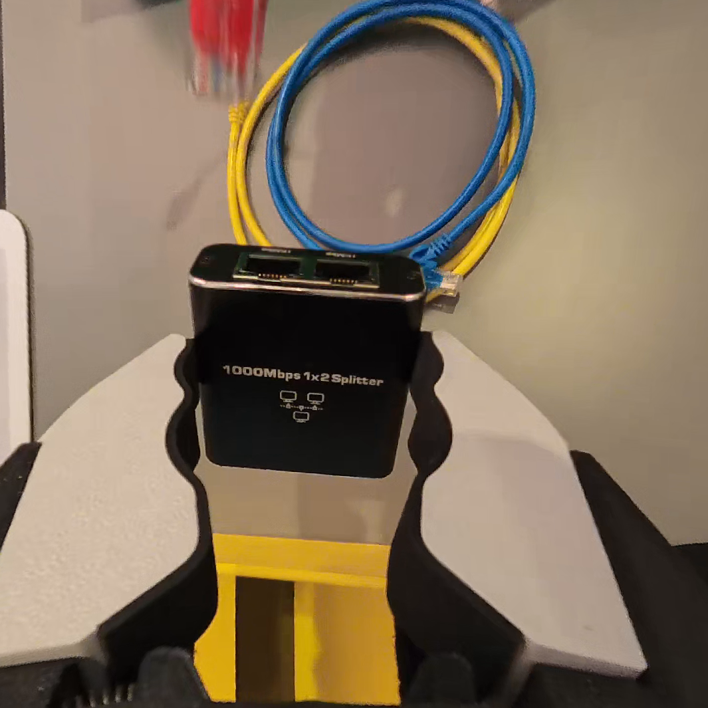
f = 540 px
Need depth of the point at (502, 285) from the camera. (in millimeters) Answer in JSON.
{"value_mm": 303}
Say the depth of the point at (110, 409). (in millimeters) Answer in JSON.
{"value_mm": 95}
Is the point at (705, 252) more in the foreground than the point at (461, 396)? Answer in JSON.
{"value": false}
